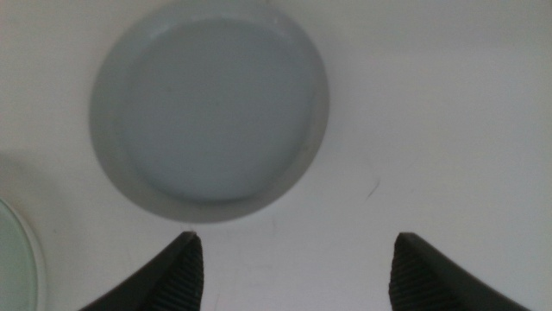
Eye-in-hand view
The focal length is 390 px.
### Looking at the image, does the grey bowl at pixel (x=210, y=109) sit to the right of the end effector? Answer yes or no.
No

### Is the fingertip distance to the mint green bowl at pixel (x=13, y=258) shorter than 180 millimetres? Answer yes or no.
No

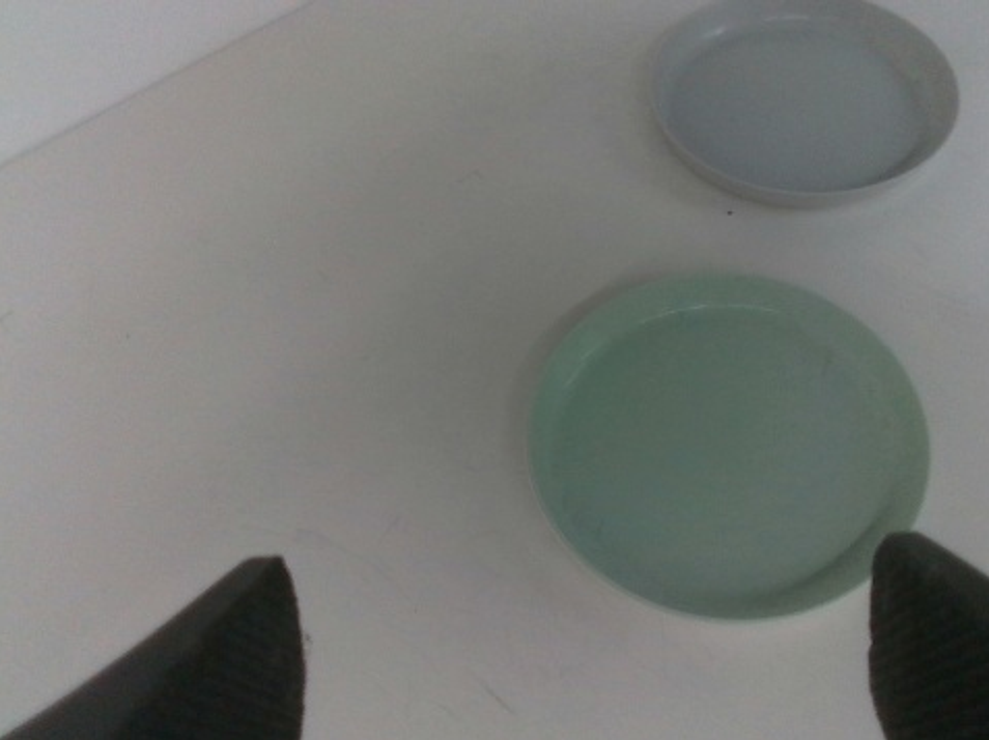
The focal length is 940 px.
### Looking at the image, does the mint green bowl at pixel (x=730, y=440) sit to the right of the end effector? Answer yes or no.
Yes

